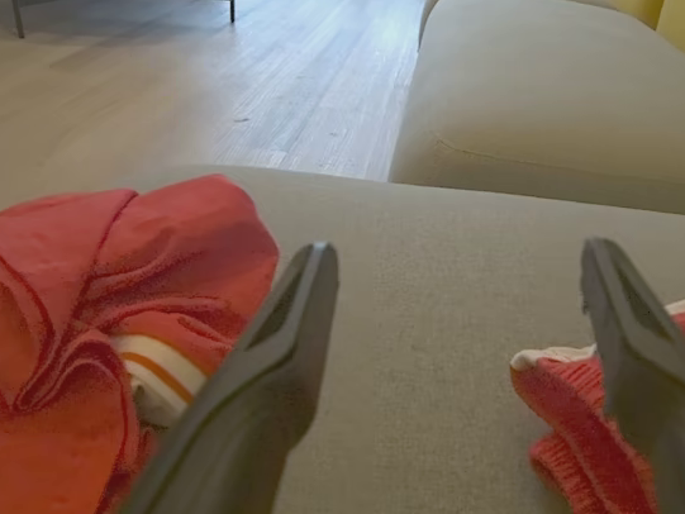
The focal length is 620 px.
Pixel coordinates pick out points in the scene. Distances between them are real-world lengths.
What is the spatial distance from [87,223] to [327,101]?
4.753 ft

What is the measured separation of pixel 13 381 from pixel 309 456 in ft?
0.39

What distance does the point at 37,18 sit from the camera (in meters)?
2.14

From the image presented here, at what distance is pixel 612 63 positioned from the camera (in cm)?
95.5

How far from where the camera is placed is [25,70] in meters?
1.75

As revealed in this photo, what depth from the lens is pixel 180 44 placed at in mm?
2003

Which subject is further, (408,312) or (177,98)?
(177,98)

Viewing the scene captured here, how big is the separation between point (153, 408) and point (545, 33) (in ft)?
3.48

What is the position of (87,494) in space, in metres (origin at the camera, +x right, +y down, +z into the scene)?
(-0.089, 0.083, 0.253)

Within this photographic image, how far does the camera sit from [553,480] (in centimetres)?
26.8

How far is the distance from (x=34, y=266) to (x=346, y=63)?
181.1cm

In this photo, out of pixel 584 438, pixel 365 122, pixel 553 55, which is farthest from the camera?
pixel 365 122

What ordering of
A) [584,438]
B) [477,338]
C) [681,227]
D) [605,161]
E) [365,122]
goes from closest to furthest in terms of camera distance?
[584,438] < [477,338] < [681,227] < [605,161] < [365,122]

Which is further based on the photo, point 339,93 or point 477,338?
point 339,93

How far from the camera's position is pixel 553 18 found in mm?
1210

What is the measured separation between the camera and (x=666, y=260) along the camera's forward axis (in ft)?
1.35

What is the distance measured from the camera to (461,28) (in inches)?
42.85

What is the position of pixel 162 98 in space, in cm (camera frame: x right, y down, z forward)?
(-45.7, -41.0, 164.4)

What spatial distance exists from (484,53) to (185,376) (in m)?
0.82

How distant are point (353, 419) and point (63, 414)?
116 millimetres

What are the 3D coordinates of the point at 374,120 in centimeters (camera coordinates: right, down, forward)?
(8.0, -35.9, 162.5)

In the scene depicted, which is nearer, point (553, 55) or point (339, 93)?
point (553, 55)

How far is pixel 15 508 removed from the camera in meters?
0.25
